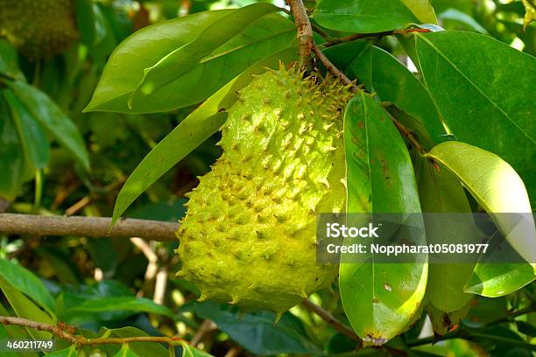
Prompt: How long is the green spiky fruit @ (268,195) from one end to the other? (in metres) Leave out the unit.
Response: 0.161

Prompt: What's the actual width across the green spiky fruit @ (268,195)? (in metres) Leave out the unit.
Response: 0.097

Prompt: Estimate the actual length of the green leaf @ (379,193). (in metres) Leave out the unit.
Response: 0.155

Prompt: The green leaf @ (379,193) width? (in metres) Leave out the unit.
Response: 0.048

